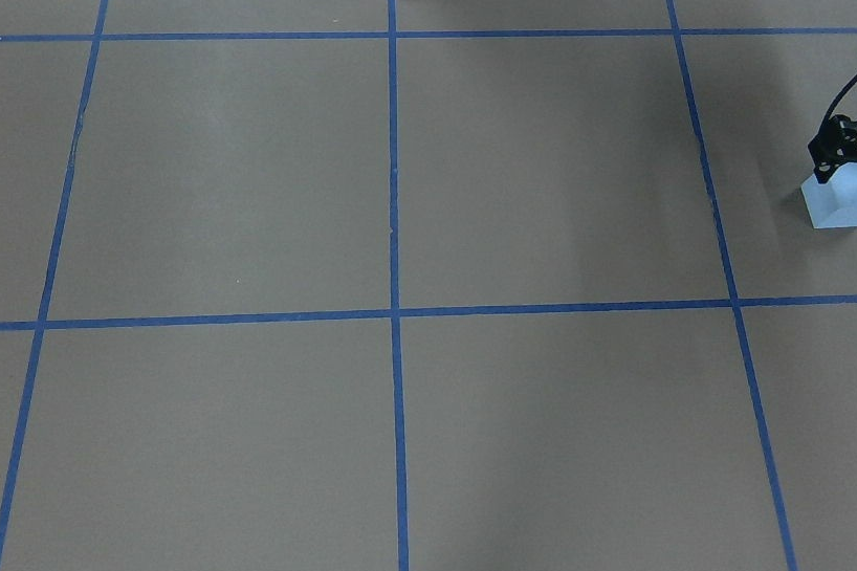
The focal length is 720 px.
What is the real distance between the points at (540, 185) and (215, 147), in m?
0.415
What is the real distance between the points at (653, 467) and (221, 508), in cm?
45.6
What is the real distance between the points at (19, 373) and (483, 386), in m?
0.506
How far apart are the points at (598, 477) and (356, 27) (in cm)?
65.5
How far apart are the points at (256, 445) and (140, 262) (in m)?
0.257
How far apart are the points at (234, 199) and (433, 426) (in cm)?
36.3
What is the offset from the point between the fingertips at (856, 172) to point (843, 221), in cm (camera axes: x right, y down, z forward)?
0.6, 5.7, 3.8
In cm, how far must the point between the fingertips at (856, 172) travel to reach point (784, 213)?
10.0
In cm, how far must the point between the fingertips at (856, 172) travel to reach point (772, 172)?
10.8
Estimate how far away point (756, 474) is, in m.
0.778
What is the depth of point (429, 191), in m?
0.900
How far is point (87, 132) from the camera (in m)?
0.913
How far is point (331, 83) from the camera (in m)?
0.958
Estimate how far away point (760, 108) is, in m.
0.977
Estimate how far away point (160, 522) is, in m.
0.730
